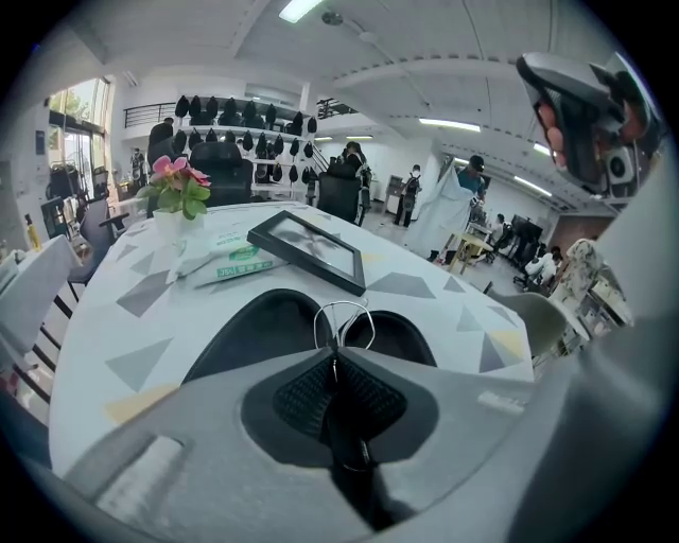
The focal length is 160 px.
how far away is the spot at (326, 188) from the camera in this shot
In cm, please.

~182.0cm

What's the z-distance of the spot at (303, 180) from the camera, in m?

~2.497m

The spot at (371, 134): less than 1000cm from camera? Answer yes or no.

yes

